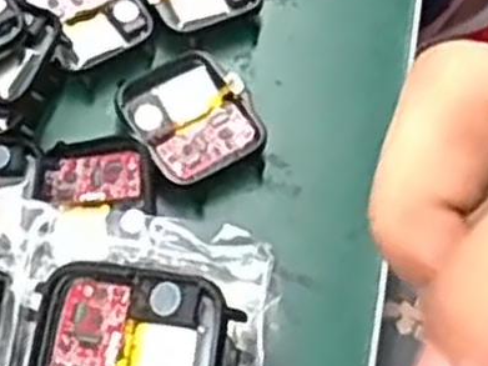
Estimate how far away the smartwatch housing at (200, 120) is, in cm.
30.7
